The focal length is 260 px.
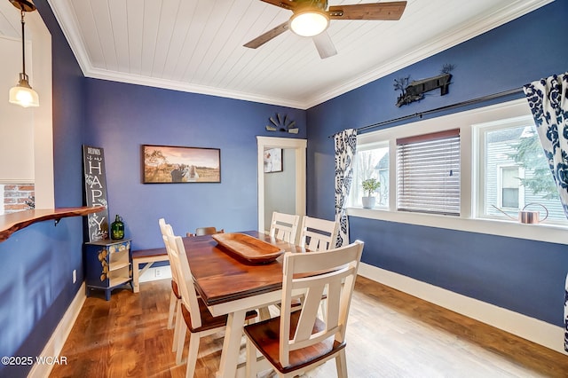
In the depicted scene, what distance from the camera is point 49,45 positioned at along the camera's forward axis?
1.98 m

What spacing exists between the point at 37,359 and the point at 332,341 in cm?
181

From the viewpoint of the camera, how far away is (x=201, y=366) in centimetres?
185

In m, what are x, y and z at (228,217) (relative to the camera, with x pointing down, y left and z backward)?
(0.46, 0.88, -4.13)

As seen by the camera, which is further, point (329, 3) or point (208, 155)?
point (208, 155)

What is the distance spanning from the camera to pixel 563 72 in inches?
77.1

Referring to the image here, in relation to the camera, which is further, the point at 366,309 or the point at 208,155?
the point at 208,155

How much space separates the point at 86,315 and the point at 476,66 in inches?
175

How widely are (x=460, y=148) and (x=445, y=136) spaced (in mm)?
213

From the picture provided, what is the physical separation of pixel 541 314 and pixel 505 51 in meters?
2.20

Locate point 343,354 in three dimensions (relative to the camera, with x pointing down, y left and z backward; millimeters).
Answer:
(890, -322, -1407)

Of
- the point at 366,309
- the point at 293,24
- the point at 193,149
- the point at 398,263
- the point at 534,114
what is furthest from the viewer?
the point at 193,149

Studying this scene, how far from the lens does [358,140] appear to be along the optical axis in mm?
3750

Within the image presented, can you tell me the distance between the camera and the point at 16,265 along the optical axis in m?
1.36

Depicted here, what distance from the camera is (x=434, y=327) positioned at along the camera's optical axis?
2332mm

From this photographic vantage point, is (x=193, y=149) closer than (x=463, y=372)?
No

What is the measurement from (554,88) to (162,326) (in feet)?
12.2

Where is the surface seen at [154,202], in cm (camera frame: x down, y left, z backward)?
(19, 179, -363)

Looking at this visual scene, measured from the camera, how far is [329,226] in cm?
208

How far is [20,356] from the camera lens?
1390mm

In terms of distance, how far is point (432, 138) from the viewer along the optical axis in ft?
9.51

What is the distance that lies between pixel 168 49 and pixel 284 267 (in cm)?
282

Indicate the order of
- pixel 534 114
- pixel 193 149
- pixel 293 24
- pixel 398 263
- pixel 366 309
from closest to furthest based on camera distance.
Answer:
pixel 293 24, pixel 534 114, pixel 366 309, pixel 398 263, pixel 193 149
